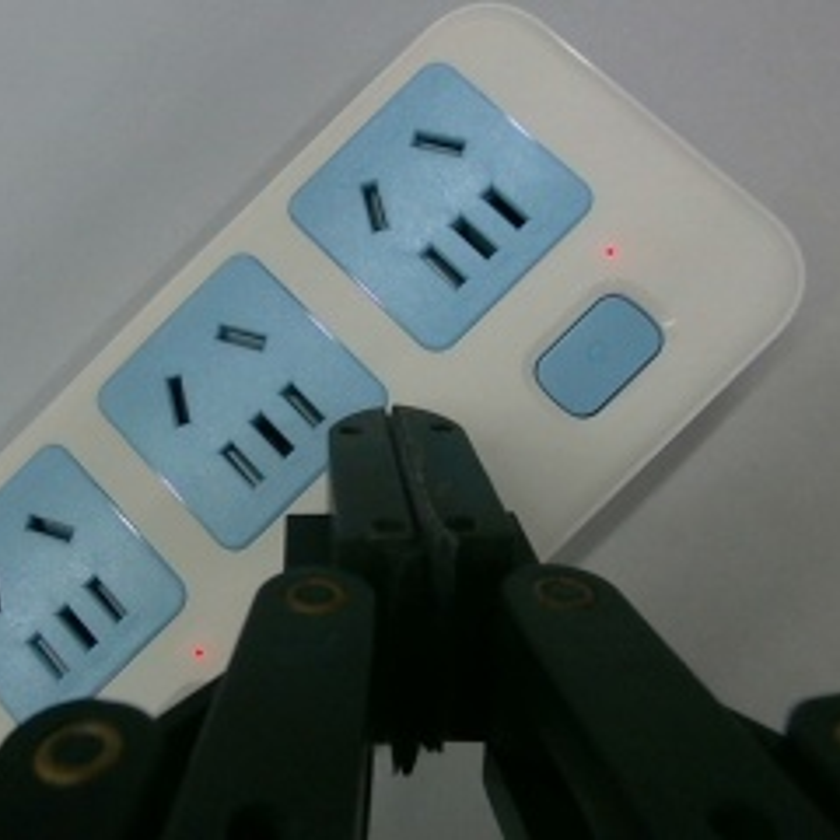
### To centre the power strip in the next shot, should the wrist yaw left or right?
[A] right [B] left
[B] left

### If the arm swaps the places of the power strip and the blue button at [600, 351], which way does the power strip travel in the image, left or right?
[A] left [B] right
[B] right

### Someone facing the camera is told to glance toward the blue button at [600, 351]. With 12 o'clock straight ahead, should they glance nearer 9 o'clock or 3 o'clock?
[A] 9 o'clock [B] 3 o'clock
[A] 9 o'clock

